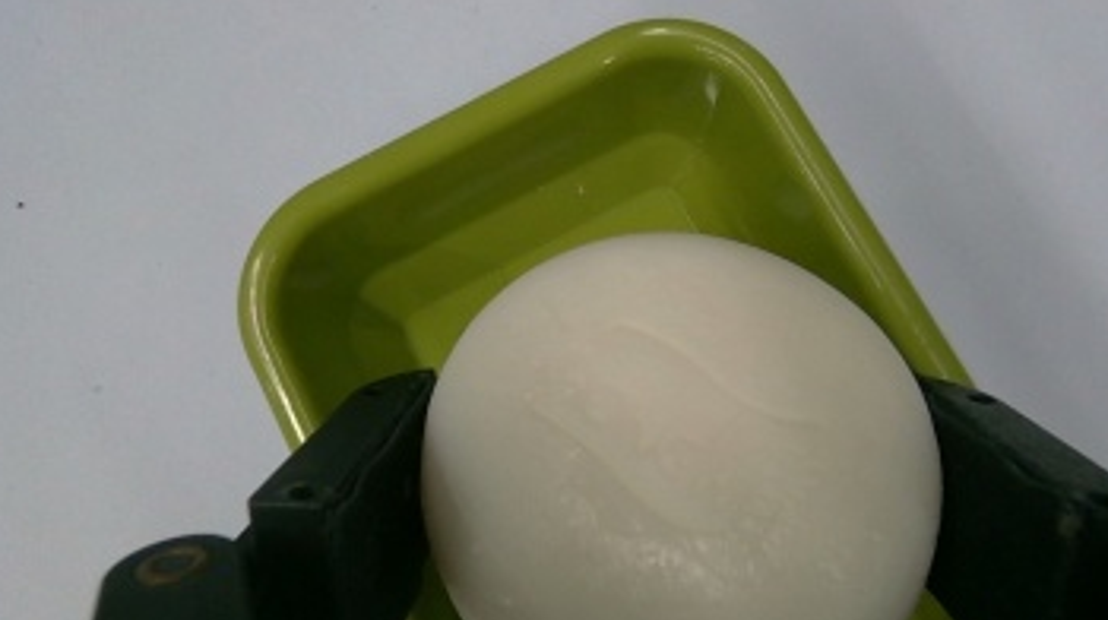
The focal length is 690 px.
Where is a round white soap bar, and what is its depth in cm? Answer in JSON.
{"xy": [679, 460], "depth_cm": 6.6}
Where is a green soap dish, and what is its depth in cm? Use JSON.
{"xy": [647, 134], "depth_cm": 12.1}
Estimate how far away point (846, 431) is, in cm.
6.9
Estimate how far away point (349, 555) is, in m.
0.066
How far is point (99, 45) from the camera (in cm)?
15.5
